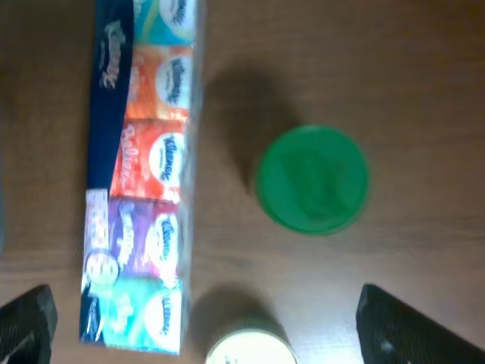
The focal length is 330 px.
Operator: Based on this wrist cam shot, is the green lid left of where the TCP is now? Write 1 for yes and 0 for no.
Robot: 0
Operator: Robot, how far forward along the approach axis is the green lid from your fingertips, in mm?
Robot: 108mm
